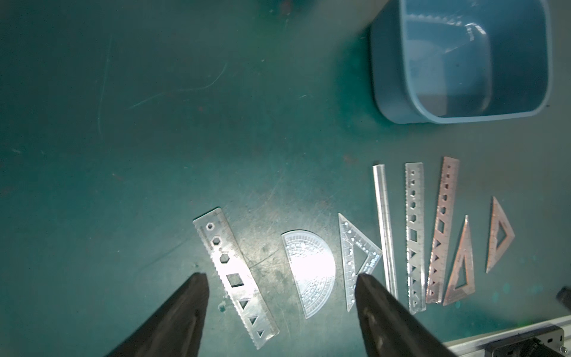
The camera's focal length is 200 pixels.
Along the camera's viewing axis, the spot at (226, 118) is 22.1 cm out.
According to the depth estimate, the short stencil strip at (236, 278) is 22.6 cm from the camera.
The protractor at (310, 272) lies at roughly 24.9 cm from the camera.
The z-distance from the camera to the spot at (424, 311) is 29.8 cm.
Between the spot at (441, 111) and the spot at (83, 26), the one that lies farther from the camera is the spot at (441, 111).
